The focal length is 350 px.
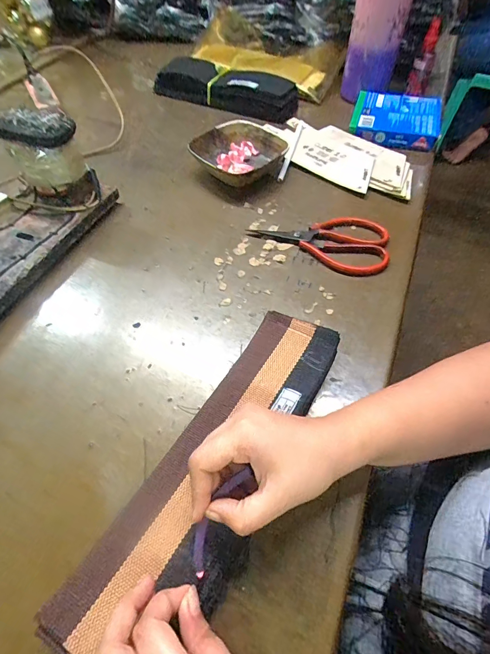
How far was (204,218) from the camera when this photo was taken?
49.1cm

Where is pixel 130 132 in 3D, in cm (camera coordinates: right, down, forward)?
(-20.4, -34.5, 63.0)

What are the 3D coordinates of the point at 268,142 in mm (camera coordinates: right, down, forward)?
(38, -290, 558)

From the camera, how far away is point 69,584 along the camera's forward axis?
0.242m

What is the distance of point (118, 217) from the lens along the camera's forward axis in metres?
0.507

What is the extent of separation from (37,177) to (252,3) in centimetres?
62.2

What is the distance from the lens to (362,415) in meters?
0.273

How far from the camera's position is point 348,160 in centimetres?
55.3

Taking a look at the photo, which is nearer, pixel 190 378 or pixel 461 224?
pixel 190 378

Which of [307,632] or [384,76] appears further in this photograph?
[384,76]

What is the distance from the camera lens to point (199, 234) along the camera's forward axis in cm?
47.5

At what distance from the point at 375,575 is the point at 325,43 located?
3.028 feet

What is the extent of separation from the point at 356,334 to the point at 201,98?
584mm

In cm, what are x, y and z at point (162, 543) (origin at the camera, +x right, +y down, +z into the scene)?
(-6.0, 15.7, 25.9)

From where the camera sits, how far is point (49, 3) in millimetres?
824

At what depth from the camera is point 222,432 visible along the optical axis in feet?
0.771

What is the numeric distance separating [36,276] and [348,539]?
423 millimetres

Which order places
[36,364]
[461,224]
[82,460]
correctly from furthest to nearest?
[461,224] > [36,364] > [82,460]

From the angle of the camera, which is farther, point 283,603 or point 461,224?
point 461,224

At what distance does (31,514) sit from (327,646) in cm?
24.5

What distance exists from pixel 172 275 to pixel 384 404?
28.2 cm

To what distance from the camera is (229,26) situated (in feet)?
2.568

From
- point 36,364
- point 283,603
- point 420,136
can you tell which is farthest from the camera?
point 420,136
